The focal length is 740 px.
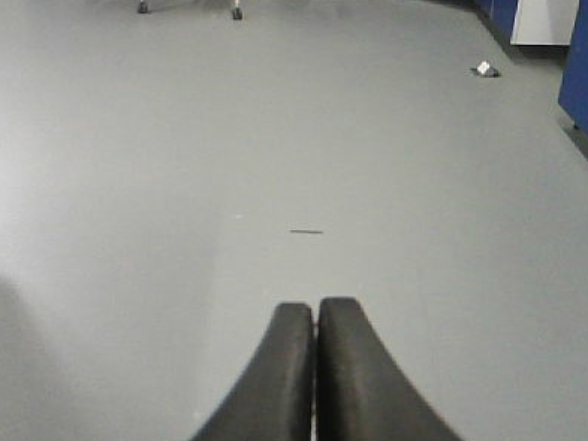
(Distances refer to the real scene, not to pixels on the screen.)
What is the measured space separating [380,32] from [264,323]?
91.80 inches

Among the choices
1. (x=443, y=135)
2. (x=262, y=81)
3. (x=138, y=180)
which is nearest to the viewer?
(x=138, y=180)

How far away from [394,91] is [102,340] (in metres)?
1.703

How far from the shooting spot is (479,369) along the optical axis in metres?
1.486

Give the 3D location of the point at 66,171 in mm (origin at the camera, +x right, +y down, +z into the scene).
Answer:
(-660, -145, 2169)

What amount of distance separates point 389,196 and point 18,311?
1016mm

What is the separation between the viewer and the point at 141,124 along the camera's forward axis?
8.102ft

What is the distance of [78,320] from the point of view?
62.22 inches

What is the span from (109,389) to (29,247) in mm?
561

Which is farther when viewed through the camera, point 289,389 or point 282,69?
point 282,69

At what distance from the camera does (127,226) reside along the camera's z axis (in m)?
1.900

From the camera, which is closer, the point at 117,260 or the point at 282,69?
the point at 117,260

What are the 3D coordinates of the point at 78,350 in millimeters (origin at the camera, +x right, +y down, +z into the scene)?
(-424, 255, 1499)

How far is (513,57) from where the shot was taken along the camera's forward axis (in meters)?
3.234

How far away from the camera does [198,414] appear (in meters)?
1.360

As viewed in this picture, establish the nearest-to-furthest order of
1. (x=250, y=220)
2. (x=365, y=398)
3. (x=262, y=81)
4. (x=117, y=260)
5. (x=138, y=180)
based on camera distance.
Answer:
(x=365, y=398) → (x=117, y=260) → (x=250, y=220) → (x=138, y=180) → (x=262, y=81)

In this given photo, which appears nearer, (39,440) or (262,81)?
(39,440)

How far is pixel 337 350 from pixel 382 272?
1.670 m

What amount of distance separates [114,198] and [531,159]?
131.1 cm

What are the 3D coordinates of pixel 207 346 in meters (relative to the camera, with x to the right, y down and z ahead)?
(-0.173, 0.251, 1.513)

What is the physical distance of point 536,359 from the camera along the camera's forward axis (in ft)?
4.976

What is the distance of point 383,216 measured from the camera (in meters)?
1.998

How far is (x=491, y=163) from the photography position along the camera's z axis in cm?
232.3
